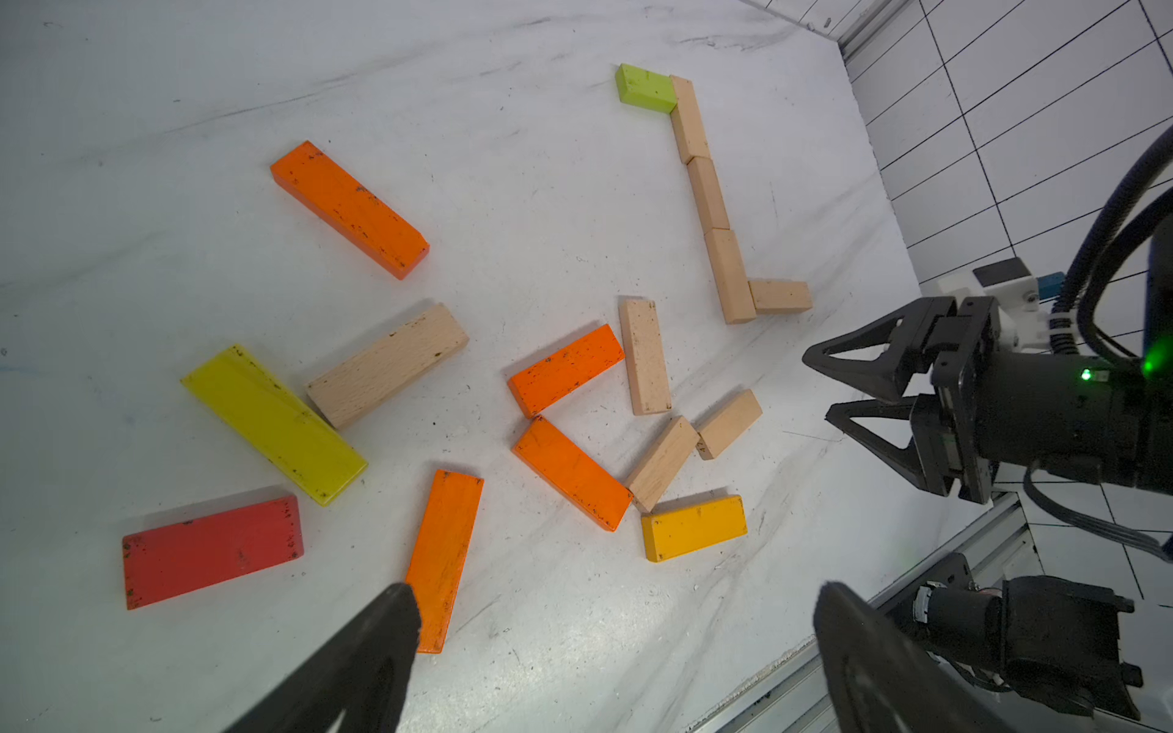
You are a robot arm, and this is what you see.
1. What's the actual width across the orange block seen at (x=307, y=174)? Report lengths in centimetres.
Approximately 3.1 cm
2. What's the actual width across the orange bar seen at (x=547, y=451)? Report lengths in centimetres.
Approximately 3.0 cm
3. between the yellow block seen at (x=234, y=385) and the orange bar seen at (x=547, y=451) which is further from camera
The orange bar
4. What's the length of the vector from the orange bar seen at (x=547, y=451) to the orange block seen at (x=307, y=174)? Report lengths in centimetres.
Approximately 21.8 cm
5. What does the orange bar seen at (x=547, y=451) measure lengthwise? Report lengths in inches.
Approximately 3.5 in
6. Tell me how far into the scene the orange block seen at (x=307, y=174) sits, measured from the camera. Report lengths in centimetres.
Approximately 24.8 cm
